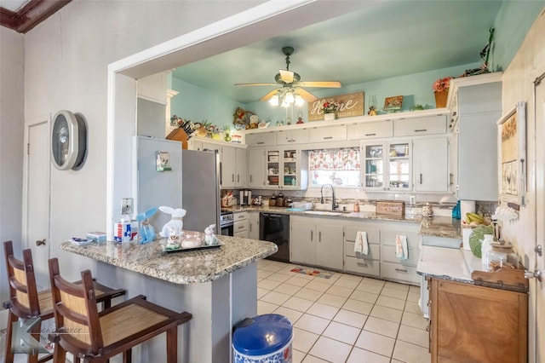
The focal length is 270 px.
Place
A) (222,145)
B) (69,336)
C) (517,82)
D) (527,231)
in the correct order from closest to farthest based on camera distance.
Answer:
(69,336)
(527,231)
(517,82)
(222,145)

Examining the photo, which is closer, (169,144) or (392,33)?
(169,144)

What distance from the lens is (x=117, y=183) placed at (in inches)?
74.5

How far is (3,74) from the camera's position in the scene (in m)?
2.62

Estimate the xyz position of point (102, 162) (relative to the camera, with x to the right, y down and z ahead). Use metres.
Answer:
(-1.24, -0.14, 1.99)

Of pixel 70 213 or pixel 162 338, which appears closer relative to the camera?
pixel 162 338

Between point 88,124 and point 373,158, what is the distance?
3.72 metres

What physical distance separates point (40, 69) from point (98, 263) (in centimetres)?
196

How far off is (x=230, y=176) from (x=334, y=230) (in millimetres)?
2142

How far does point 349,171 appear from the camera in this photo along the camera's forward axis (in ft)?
15.8

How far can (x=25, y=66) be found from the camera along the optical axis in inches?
107

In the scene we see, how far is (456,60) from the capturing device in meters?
3.72

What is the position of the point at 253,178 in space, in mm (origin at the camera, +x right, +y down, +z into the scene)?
(-386, -60, 5461)

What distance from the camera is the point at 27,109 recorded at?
8.87 feet

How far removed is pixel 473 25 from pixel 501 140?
150cm

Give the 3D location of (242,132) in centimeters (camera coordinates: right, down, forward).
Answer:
(-62, -100, 554)

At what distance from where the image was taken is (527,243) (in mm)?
1530

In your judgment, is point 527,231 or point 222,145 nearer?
point 527,231

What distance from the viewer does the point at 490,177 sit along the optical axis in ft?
7.97

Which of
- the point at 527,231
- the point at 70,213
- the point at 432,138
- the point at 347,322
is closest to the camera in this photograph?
the point at 527,231

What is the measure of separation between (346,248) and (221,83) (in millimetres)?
3364

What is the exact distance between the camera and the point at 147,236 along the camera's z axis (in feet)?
5.96

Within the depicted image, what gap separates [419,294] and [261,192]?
10.8ft
